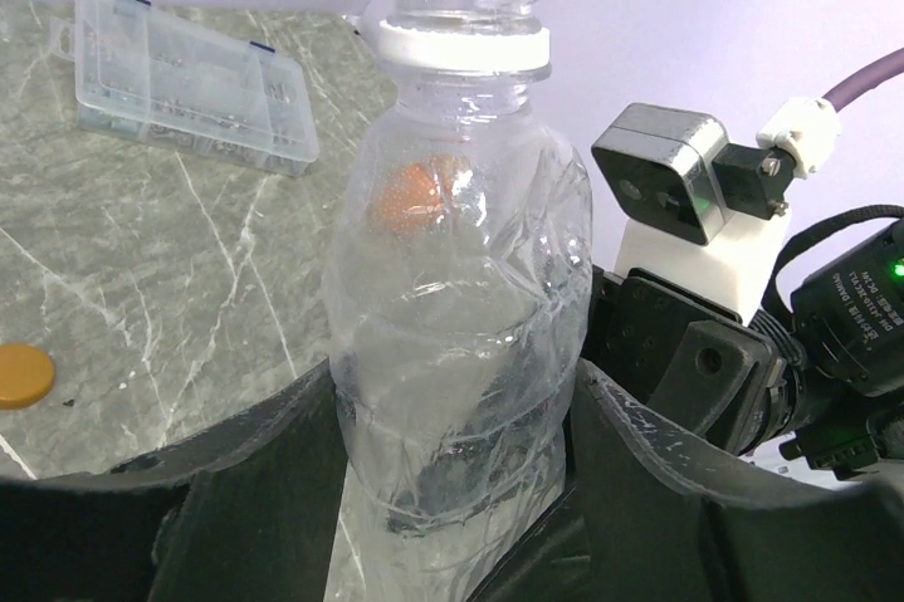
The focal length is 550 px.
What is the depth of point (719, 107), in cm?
64.8
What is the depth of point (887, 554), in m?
0.038
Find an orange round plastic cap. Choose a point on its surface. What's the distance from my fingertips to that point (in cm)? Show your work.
Where the fingertips would meet: pixel (466, 369), depth ≈ 14.9 cm
Orange round plastic cap: pixel (10, 373), depth ≈ 32.8 cm
Ahead = object depth − fingertip depth = 32.8 − 14.9 = 17.9 cm
Right of the fingertips ≈ -28.7 cm
Down from the fingertips ≈ 2.5 cm
Total distance = √(ahead² + right² + down²) = √(17.9² + (-28.7)² + 2.5²) = 33.9 cm
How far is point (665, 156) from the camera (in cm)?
17.1
